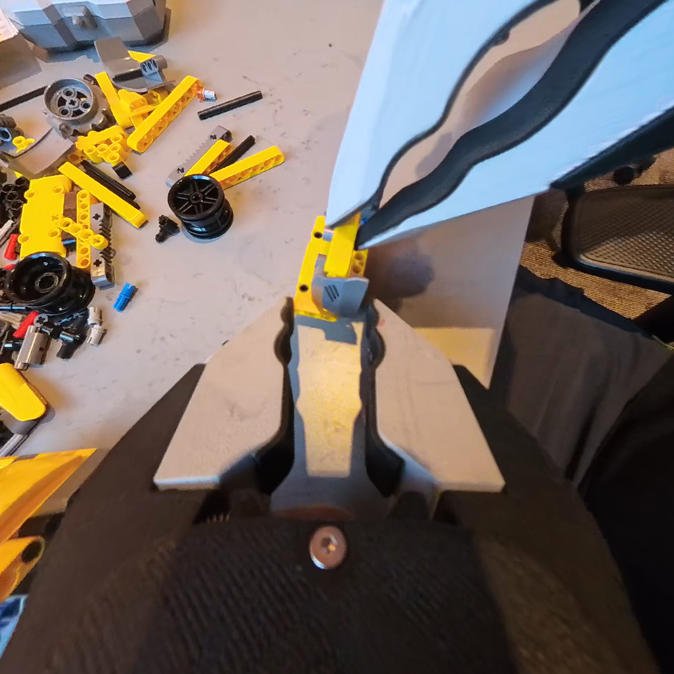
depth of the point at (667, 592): 157 mm
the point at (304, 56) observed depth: 231 mm
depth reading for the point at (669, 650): 148 mm
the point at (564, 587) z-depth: 50 mm
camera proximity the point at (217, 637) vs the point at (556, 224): The point at (217, 637)
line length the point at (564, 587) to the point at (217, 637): 52 mm
